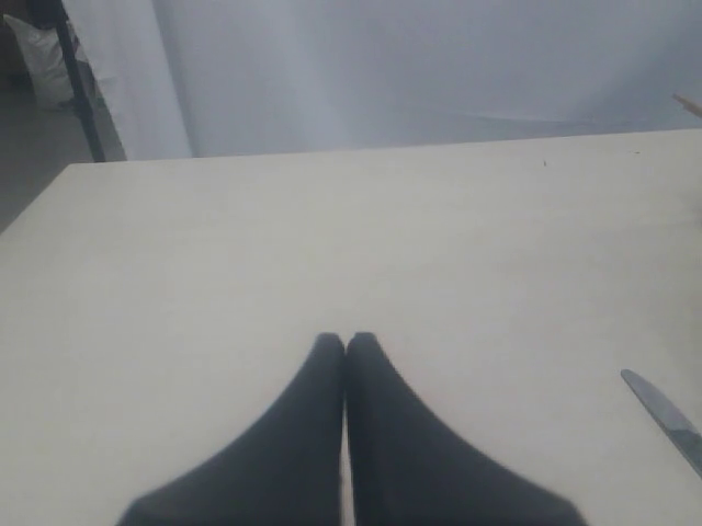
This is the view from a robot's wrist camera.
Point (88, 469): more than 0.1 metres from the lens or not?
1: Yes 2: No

1

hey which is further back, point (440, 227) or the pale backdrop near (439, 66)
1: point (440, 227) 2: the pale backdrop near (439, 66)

2

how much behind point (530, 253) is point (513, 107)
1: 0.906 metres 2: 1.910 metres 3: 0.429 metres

3

